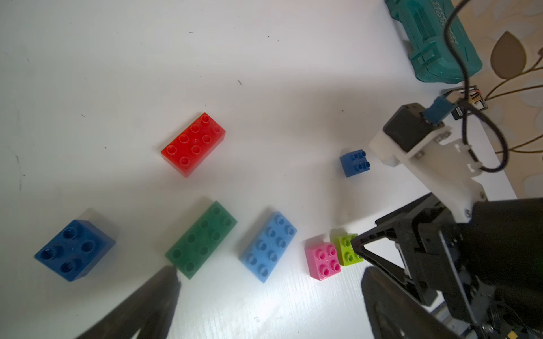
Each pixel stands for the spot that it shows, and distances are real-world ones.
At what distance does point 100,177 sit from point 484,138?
0.763 m

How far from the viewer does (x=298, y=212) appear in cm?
24.5

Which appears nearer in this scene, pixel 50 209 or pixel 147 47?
pixel 50 209

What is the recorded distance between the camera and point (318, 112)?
0.987ft

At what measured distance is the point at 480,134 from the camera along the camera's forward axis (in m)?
0.471

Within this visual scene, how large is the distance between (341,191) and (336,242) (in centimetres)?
6.8

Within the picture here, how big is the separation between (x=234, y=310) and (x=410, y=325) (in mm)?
176

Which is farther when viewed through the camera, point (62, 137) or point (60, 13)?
point (60, 13)

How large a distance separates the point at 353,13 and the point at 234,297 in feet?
1.776

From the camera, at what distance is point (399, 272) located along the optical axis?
0.562ft

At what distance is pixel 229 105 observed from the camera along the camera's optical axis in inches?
9.79

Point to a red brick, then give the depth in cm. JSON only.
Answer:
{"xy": [194, 143], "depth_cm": 20.2}

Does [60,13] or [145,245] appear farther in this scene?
[60,13]

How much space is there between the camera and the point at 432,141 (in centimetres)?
15.5

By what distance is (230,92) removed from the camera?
25.4 centimetres

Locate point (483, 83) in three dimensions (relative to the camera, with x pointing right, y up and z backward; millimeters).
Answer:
(587, 222, -521)

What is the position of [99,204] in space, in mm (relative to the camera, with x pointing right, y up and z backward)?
(-158, -31, -175)

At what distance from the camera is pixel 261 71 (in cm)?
28.2
